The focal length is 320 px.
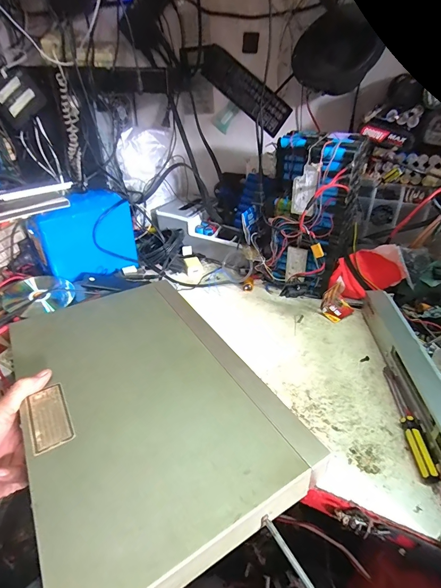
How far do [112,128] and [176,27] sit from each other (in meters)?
0.26

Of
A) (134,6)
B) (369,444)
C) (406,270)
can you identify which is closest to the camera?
(369,444)

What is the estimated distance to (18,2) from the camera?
779mm

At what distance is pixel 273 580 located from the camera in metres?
0.61

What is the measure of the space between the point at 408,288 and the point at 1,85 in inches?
38.25

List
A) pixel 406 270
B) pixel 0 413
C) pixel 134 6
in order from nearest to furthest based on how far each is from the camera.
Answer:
1. pixel 0 413
2. pixel 406 270
3. pixel 134 6

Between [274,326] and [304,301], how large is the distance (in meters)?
0.11

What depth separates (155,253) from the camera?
28.09 inches

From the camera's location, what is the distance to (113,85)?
0.75 metres

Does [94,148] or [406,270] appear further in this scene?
[94,148]

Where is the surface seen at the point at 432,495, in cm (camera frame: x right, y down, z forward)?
(22.9, 21.8, 35.0)

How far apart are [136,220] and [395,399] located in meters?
0.68

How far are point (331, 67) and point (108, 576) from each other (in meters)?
0.75

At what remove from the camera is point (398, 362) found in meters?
0.48

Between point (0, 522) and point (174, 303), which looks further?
point (0, 522)

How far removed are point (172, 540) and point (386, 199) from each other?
670 millimetres

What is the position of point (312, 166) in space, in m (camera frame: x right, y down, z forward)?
(0.148, -0.204, 0.517)

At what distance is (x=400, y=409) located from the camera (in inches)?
17.34

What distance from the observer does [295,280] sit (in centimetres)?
59.8

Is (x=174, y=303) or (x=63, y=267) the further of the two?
(x=63, y=267)

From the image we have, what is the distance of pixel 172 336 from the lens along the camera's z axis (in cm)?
48.0

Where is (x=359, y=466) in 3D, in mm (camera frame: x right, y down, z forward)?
(163, 201, 377)

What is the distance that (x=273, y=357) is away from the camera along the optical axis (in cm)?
52.5
